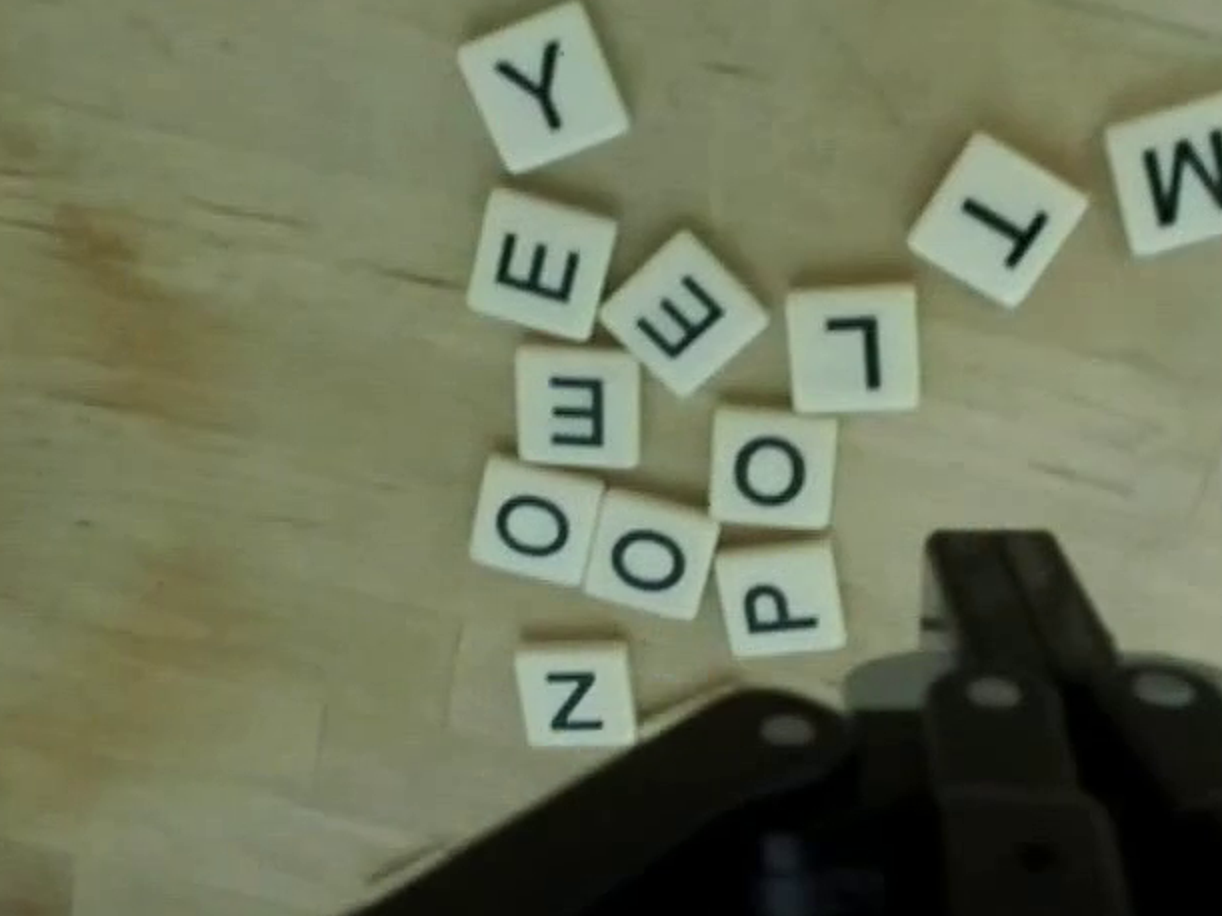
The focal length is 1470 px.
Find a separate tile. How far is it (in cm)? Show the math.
Location: (1183, 151)
Edge pixels: (1172, 110), (1207, 239)
Span in pixels = sqrt((1207 - 1172)^2 + (239 - 110)^2) = 134 px
True span: about 1.8 cm
Depth = focal length * true span / span in pixels = 1470 * 1.8 / 134 = 19.7 cm
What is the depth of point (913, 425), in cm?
22.2
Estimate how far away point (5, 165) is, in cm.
21.9
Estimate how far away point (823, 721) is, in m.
0.12
